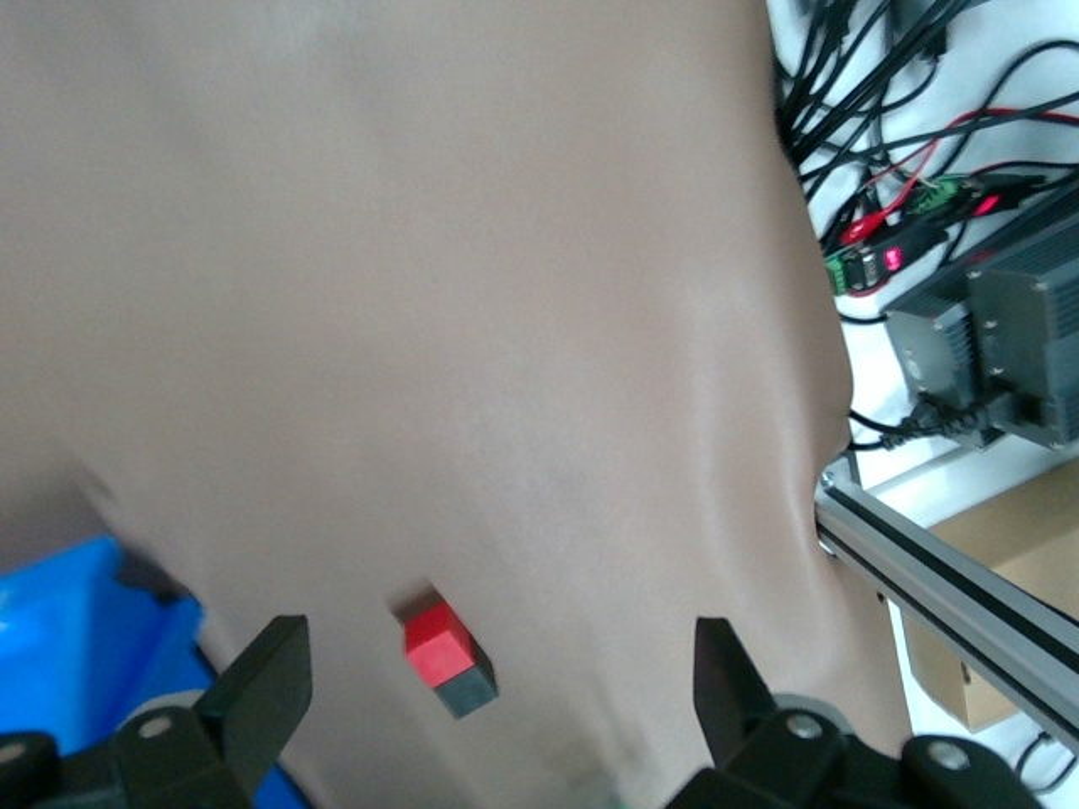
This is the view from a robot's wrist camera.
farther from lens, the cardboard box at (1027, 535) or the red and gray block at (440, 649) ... The cardboard box
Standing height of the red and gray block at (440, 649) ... 3.6 cm
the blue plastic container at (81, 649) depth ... 28.4 cm
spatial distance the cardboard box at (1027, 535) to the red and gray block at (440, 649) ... 47.9 cm
